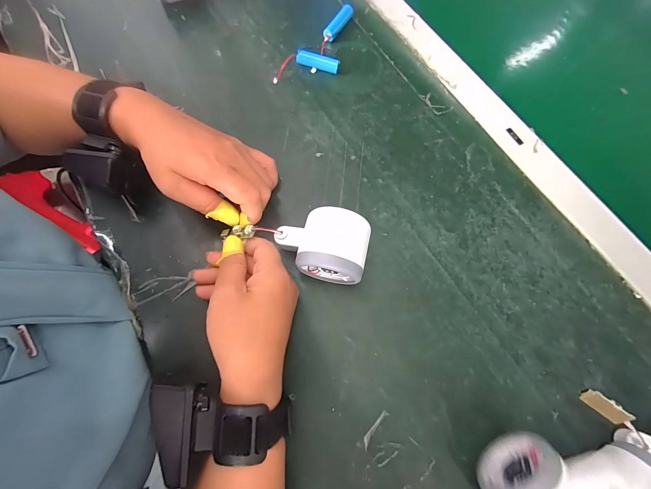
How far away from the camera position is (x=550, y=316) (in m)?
0.286

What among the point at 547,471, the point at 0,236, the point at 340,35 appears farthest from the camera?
the point at 340,35

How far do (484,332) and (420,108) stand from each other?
249mm

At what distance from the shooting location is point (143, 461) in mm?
246

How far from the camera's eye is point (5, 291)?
8.27 inches

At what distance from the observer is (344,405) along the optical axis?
263mm

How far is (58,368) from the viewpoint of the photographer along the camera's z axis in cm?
22.8

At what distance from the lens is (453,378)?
271 mm

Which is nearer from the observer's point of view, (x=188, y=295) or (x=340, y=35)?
(x=188, y=295)

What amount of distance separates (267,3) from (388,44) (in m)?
0.165

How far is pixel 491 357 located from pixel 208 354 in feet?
0.834

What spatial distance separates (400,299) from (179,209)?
23.8 cm

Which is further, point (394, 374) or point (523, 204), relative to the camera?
point (523, 204)

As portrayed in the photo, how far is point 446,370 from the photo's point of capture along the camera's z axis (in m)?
0.273

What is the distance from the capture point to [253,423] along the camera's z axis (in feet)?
0.636

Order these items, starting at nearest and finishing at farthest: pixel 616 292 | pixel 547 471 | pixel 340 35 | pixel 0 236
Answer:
pixel 547 471, pixel 0 236, pixel 616 292, pixel 340 35

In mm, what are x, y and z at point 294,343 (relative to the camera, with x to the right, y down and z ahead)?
(-29, 91, 281)

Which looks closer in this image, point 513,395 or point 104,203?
point 513,395

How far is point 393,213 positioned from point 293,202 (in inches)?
4.12

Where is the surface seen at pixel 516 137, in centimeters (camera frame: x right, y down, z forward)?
(21.0, -11.8, 33.5)

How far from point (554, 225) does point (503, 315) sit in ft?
0.366

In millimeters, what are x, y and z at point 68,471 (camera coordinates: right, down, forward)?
(-163, 144, 194)

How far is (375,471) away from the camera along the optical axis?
24.9 cm
